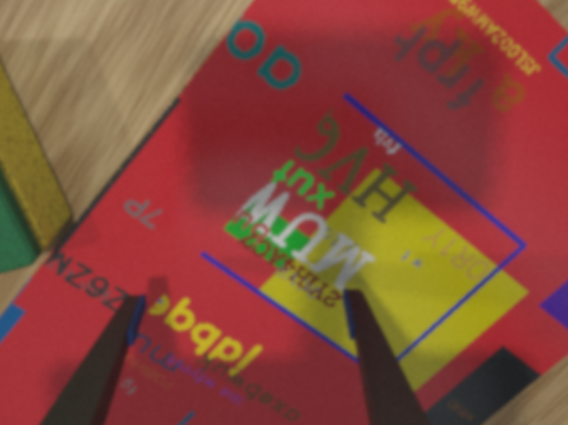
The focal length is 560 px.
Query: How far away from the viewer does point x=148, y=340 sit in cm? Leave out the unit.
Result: 18.9
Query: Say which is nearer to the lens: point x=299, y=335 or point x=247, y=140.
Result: point x=247, y=140
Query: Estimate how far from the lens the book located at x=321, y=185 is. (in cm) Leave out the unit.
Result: 16.4
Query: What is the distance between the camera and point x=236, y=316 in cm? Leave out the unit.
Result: 18.5
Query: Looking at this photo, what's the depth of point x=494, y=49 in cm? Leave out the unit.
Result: 14.6
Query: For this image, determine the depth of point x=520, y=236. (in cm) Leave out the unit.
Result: 17.3
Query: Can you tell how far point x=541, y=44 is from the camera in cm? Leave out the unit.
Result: 14.6
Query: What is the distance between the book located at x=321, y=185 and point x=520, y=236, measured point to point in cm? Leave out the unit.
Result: 6.3
